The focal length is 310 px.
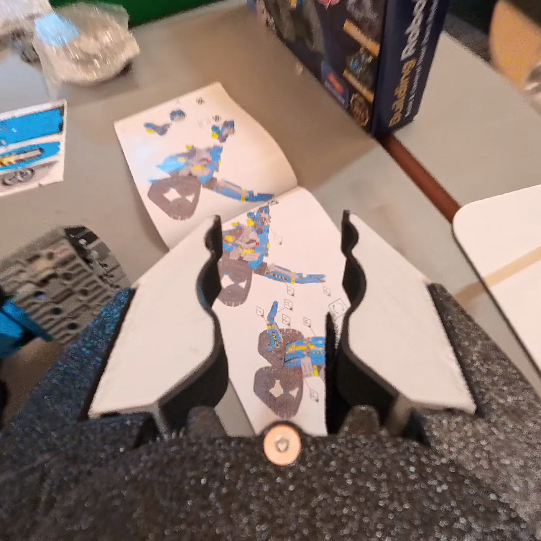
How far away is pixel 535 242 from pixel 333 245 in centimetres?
15.9

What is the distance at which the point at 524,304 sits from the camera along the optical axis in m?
0.21

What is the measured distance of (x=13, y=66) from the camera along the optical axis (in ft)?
1.34

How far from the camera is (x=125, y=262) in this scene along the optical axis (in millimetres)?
267

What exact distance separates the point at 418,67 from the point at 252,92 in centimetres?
18.1

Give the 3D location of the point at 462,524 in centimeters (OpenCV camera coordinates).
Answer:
(2.7, 3.5, 4.5)

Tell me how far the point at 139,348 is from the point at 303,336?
0.524 feet

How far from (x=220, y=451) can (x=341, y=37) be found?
12.61 inches

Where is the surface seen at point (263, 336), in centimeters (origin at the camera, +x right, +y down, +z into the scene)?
(-0.4, 4.6, 22.6)

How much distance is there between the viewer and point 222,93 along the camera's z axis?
343mm

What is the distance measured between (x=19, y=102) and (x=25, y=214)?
0.18 metres

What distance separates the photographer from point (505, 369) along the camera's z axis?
67mm

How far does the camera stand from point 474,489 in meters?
0.05

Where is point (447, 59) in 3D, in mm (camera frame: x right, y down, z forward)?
(211, -251, 337)

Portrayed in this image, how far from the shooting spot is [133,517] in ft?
0.16

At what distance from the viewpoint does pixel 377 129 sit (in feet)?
0.94

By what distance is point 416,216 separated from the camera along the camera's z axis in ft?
0.84

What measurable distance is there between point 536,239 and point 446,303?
22.4 cm
